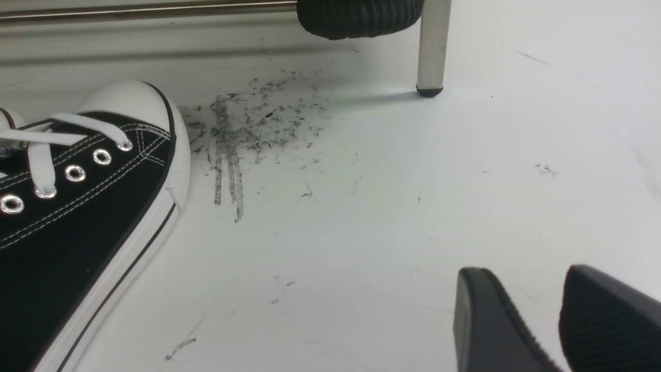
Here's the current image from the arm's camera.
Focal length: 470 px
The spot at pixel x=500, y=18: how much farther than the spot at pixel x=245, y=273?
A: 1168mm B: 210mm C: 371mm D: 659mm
B
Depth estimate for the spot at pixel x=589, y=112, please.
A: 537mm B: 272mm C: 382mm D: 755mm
C
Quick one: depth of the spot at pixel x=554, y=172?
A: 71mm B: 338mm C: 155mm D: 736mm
B
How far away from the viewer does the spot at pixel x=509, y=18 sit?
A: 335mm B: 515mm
B
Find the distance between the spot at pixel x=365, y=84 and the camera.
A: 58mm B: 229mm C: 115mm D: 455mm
D
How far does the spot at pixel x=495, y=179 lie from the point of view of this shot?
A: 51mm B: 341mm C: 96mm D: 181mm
B
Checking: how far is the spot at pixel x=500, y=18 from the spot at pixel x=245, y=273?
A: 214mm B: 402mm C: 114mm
B
